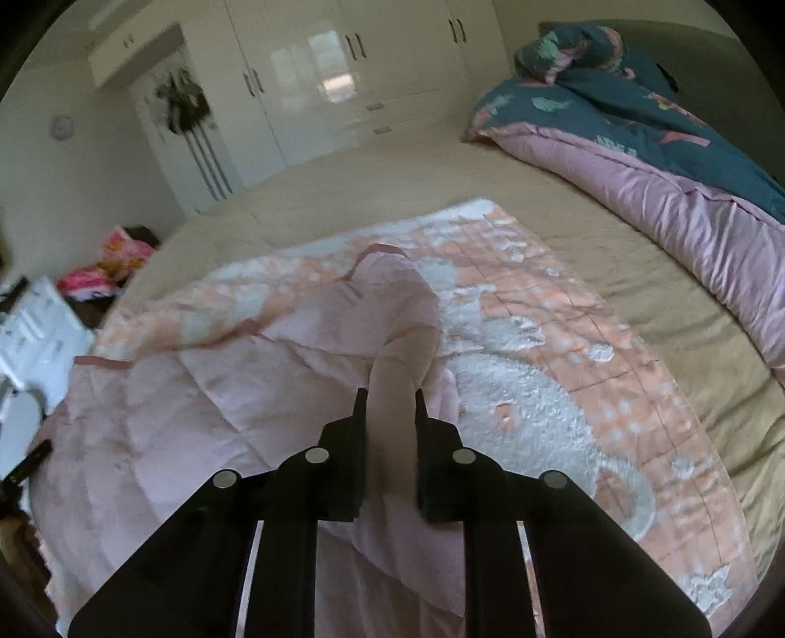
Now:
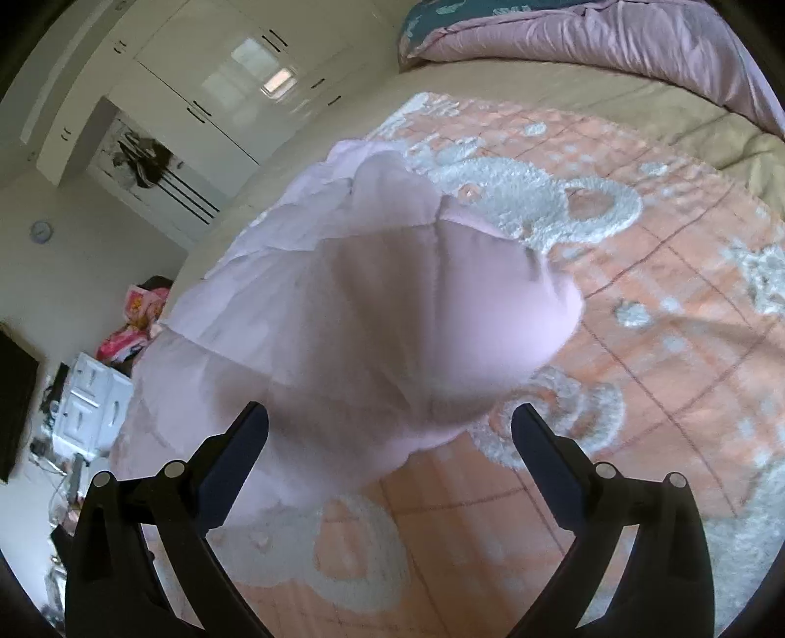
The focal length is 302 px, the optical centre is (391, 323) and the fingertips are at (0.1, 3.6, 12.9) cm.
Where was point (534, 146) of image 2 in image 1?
[593, 383]
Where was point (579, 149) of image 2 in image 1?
[633, 411]
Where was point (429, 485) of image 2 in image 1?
out of view
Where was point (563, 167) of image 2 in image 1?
[609, 433]
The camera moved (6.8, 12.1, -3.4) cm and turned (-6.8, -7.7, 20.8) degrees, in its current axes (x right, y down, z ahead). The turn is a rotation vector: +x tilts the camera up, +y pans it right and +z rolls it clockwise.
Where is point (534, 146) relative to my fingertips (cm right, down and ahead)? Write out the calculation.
Same point in image 1: (593, 383)
Lens distortion: too large to triangulate
Depth ~ 21.9 cm
Right of the camera ~ 13.2 cm
Down from the camera ~ -16.2 cm
From the fingertips = (right, down, depth) - fingertips = (13.2, -16.2, 21.9) - (0.1, 3.6, 12.9) = (13.1, -19.8, 9.0) cm
Between the fingers? no
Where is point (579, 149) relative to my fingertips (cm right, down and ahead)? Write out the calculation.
Same point in image 1: (633, 411)
Lens distortion: too large to triangulate
Depth ~ 18.6 cm
Right of the camera ~ 15.9 cm
Down from the camera ~ -14.7 cm
From the fingertips = (right, down, depth) - fingertips = (15.9, -14.7, 18.6) - (0.1, 3.6, 12.9) = (15.8, -18.3, 5.7) cm
Between the fingers? no
